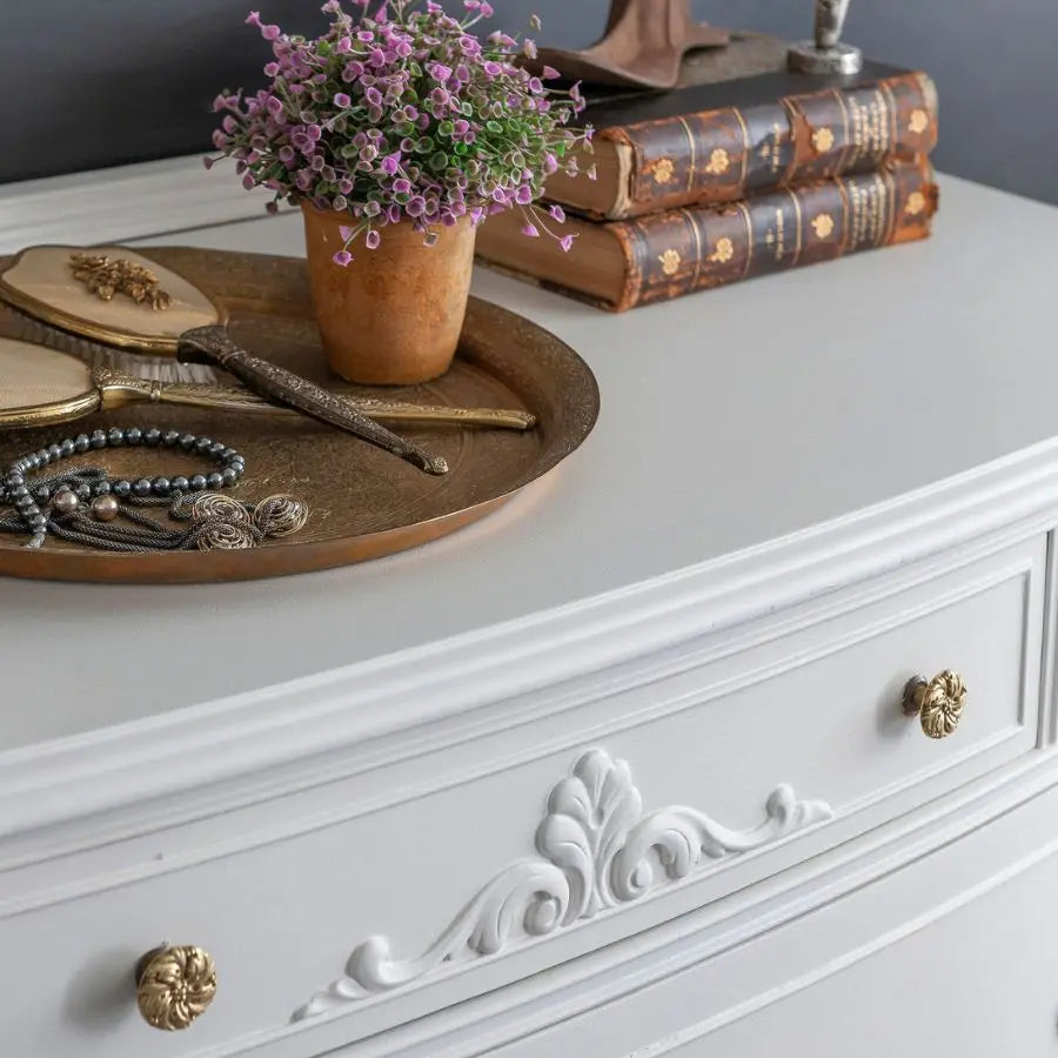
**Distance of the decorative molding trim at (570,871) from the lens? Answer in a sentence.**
It's 1.15 m away.

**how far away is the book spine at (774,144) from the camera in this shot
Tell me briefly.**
Roughly 1.44 m from the viewpoint.

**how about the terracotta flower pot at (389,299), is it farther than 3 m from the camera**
No.

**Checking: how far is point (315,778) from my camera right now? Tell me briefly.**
Around 1.06 m.

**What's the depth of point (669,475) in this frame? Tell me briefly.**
Estimated at 1.20 m.

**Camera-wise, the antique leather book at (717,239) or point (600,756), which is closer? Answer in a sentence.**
That would be point (600,756).

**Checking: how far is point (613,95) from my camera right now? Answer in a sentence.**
That's 1.46 m.

